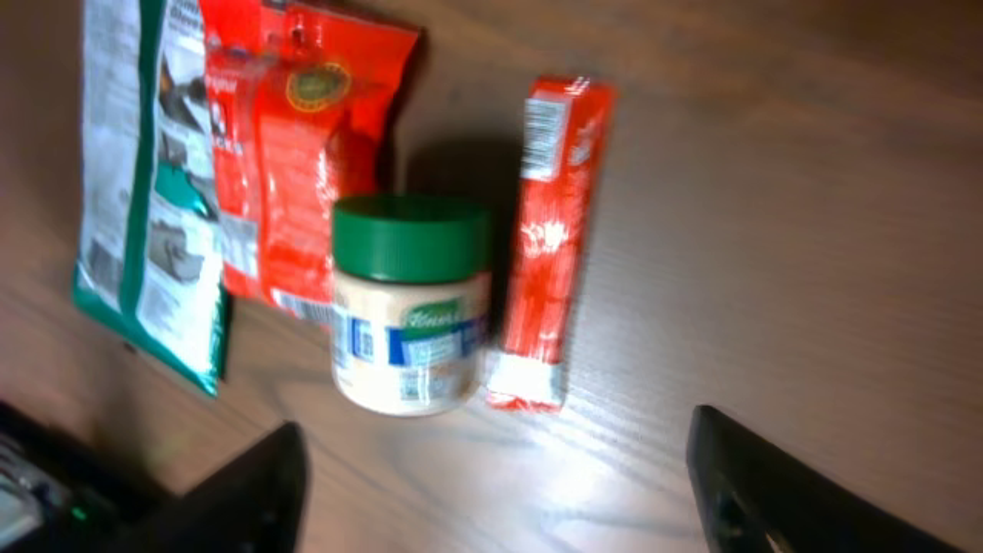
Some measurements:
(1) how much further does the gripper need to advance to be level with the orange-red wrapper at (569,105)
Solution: Looking down the gripper's axis, the fingertips are behind the orange-red wrapper at (569,105) by 14.1 centimeters.
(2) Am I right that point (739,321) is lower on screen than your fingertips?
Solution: No.
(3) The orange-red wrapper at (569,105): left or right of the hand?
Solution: To reach the orange-red wrapper at (569,105), the hand has to go right.
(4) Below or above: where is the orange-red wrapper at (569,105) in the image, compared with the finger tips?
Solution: The orange-red wrapper at (569,105) appears above the finger tips in the image.
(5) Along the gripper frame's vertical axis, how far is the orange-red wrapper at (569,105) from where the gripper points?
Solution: Looking through the wrist camera, the vertical separation between the gripper's forward line and the orange-red wrapper at (569,105) is 5.0 centimeters up.
